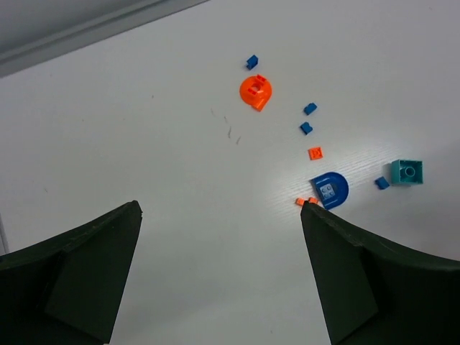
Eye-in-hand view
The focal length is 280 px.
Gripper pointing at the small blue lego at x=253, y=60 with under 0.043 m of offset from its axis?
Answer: Nope.
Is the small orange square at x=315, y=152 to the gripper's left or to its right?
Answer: right
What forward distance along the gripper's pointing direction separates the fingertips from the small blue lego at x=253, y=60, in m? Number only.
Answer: 0.306
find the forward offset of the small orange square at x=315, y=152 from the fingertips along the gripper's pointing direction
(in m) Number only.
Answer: 0.195
